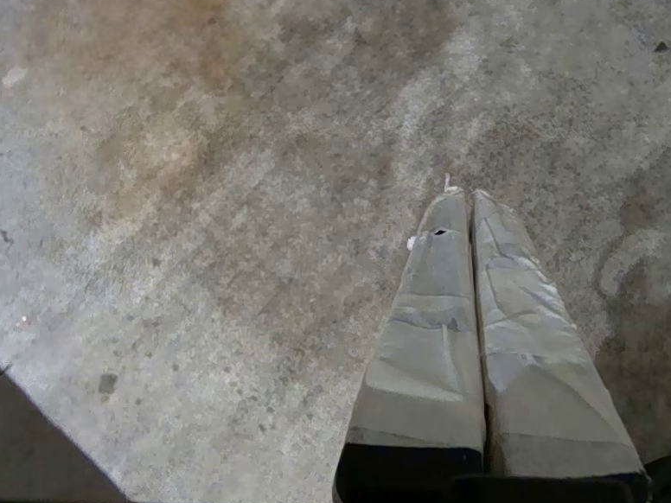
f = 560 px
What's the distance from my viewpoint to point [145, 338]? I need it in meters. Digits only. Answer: 0.620
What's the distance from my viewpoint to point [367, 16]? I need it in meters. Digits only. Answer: 0.580
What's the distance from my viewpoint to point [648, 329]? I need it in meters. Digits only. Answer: 0.534
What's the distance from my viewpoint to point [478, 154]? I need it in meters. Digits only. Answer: 0.561
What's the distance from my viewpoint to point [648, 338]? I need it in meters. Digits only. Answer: 0.534
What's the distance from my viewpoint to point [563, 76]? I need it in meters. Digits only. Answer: 0.547
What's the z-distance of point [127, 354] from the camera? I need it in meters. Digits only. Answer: 0.623
